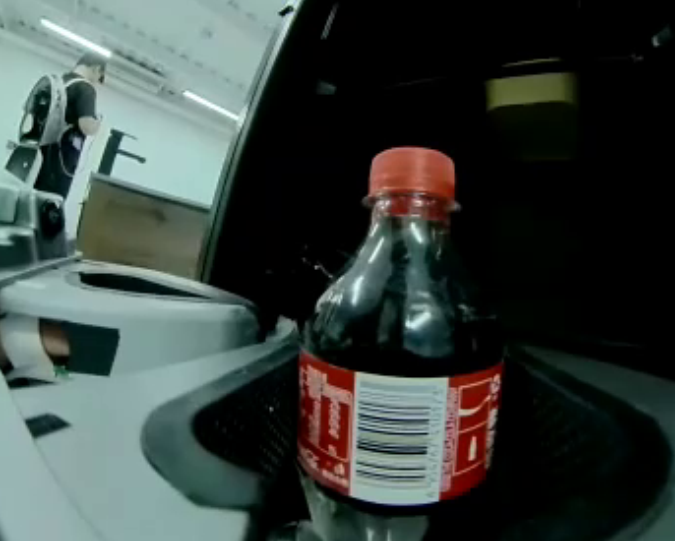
Weighing the bottle near 398,390 against pixel 180,8 for camera distance, the nearer is the bottle near 398,390.
The estimated distance from the bottle near 398,390 to pixel 351,276 is 3.2 cm.
The distance between the camera and pixel 351,276 comes out to 8.5 cm.
In camera coordinates, pixel 418,227 has a depth of 8.2 cm.
A string stretched from pixel 351,390 to pixel 311,400 would measure 1.5 cm.
The camera sees pixel 311,400 at a depth of 8.2 cm.
The estimated depth of pixel 404,272 from the camera is 7.7 cm.
